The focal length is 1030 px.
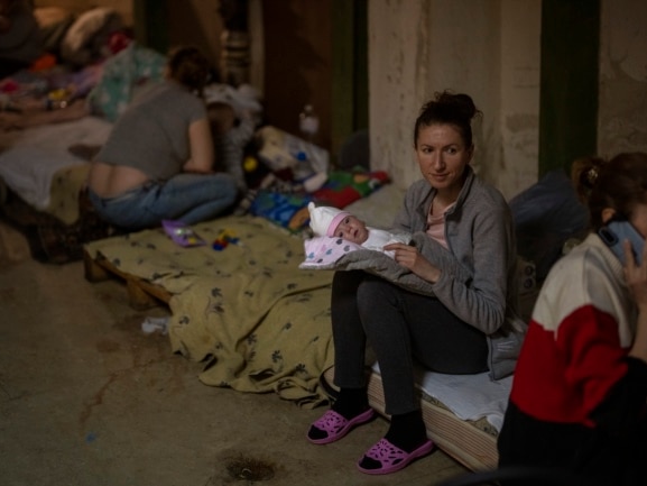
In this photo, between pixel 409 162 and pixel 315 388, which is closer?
pixel 315 388

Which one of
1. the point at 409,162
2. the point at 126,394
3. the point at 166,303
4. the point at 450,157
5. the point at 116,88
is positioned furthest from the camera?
the point at 116,88

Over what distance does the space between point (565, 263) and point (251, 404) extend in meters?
1.74

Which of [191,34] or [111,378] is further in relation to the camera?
[191,34]

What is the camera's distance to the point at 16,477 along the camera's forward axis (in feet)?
11.1

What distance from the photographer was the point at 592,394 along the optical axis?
2.39m

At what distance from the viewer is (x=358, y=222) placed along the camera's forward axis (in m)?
3.39

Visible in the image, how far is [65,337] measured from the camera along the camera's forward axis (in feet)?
15.0

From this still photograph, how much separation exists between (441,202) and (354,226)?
32 cm

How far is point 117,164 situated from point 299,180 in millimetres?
1129

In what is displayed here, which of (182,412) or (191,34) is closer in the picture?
(182,412)

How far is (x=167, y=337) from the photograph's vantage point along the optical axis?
4.55 m

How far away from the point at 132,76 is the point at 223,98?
1.14 metres

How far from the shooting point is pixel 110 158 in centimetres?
559

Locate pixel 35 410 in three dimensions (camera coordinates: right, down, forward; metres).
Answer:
(-1.08, 0.63, 3.87)

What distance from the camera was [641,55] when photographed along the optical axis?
4.64m

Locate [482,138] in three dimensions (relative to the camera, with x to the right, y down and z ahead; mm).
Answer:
(831, -544, 5391)

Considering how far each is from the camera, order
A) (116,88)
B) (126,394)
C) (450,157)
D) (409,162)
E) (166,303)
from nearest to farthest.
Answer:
1. (450,157)
2. (126,394)
3. (166,303)
4. (409,162)
5. (116,88)

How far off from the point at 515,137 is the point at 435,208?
79.5 inches

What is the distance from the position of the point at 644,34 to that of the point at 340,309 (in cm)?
216

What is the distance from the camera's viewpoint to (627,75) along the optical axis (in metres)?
4.68

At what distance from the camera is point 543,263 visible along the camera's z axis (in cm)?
447

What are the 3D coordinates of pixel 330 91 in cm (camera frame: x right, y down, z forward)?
(5, -110, 748)
